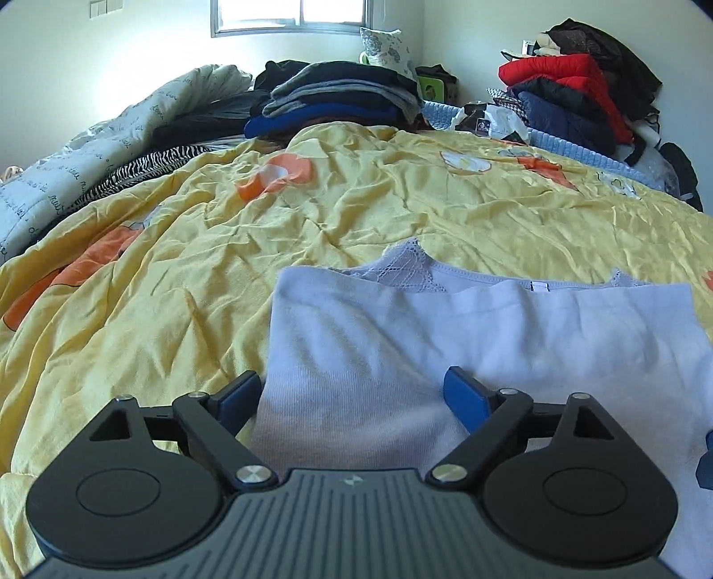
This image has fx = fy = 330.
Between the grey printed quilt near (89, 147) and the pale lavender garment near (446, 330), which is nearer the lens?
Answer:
The pale lavender garment
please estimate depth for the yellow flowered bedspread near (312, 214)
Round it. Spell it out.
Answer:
Eleven inches
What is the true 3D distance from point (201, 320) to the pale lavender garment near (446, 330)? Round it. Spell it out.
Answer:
Five inches
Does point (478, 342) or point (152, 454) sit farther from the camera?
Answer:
Point (478, 342)
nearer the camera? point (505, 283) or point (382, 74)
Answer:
Point (505, 283)
